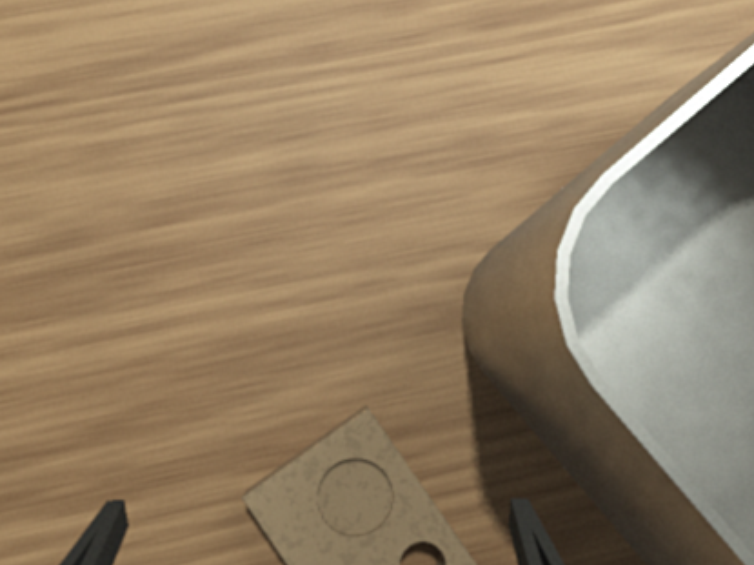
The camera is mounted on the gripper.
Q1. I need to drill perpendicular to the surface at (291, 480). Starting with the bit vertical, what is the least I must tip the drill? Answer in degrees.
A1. 1

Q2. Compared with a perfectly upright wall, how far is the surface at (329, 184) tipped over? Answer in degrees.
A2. 90

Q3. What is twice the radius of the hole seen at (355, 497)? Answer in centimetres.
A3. 3

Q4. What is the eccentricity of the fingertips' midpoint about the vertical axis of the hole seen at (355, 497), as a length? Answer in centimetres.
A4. 3

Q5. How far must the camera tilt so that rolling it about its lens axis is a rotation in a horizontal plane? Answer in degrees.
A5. 6

